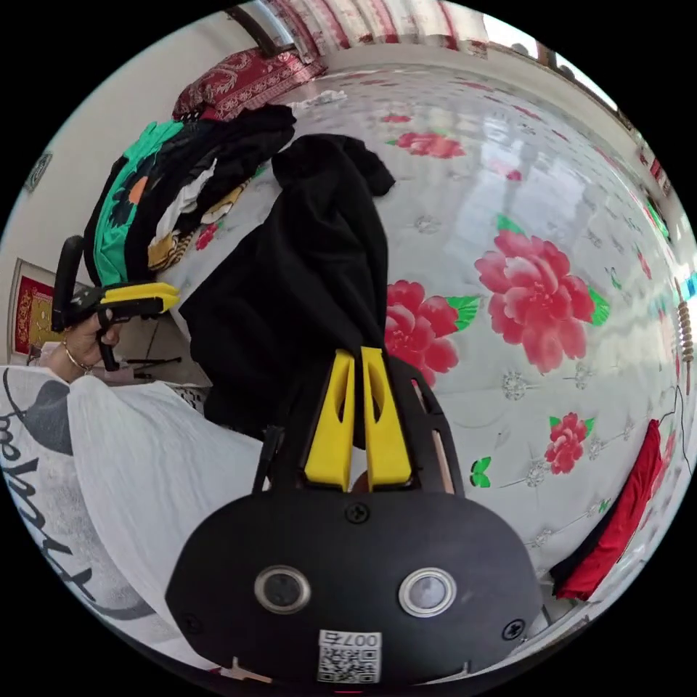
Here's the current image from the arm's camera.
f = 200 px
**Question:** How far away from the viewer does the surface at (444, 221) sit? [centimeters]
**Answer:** 25.8 centimeters

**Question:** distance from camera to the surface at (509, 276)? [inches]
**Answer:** 8.9 inches

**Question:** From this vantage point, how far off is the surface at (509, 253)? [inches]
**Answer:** 9.0 inches

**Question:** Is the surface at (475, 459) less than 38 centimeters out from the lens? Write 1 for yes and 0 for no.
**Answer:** 1

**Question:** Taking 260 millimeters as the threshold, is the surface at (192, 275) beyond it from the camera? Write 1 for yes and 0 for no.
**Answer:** 1

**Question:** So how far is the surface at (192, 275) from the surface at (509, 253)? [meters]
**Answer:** 0.643 meters

